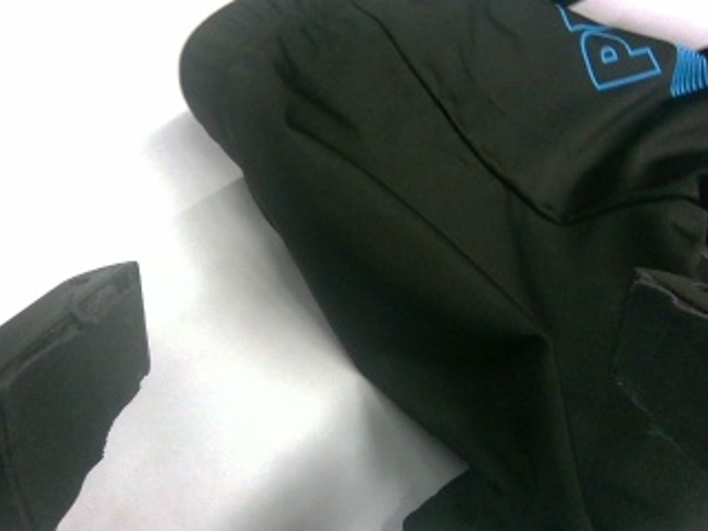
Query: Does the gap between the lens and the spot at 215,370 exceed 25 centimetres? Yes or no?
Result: No
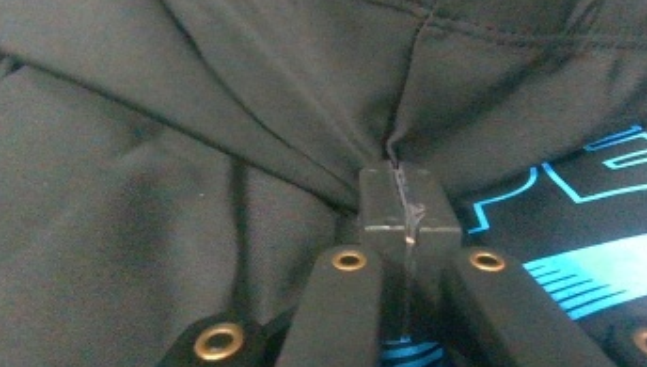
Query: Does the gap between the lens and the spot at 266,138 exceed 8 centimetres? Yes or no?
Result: Yes
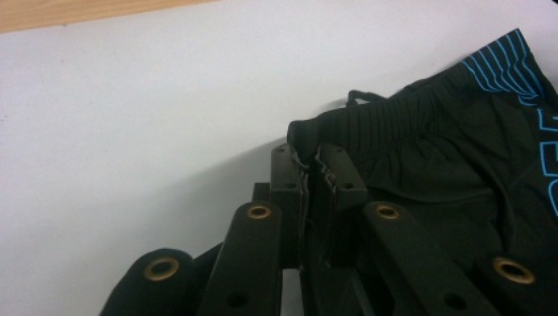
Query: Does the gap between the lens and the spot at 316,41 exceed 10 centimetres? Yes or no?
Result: Yes
